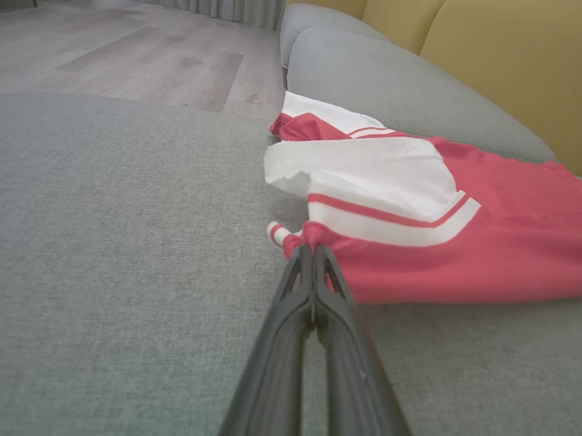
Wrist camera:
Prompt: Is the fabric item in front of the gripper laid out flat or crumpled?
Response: Crumpled and loosely folded

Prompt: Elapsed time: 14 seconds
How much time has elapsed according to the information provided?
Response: 14 seconds

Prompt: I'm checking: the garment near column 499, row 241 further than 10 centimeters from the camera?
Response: yep

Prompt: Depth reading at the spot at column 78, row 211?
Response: 17.3 centimeters

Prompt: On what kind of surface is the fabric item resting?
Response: It is resting on a grey, fabric-covered surface that appears to be part of a sofa.

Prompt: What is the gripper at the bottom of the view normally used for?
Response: Grasping and holding objects

